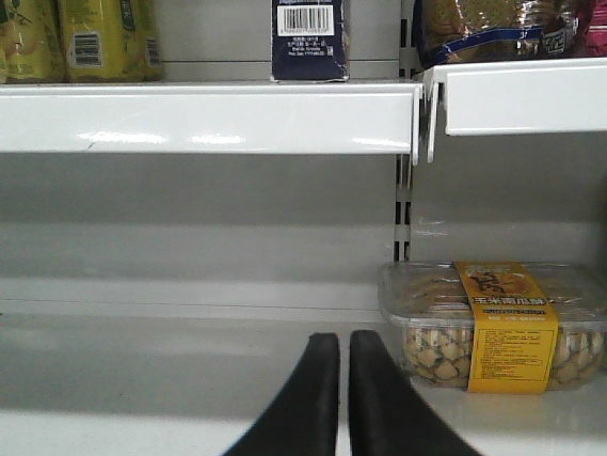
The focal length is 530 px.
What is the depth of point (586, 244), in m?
0.61
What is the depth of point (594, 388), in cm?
52.3
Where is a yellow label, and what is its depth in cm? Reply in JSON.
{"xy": [515, 317], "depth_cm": 47.5}
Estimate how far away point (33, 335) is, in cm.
65.2
